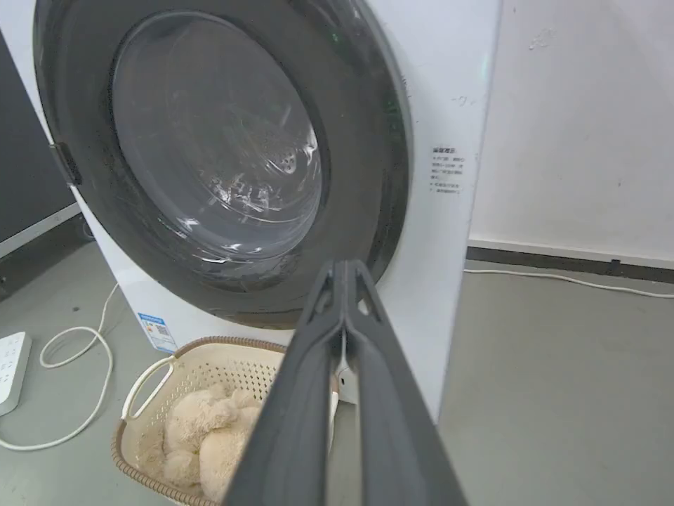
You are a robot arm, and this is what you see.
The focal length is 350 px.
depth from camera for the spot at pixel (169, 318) The depth is 650 mm.
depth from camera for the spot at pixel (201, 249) The depth is 503 mm.
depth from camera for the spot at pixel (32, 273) The depth is 1108 mm.
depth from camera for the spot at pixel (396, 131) The depth is 295 mm.
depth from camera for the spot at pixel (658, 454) The depth is 520 mm.
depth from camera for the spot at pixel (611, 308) The depth is 779 mm.
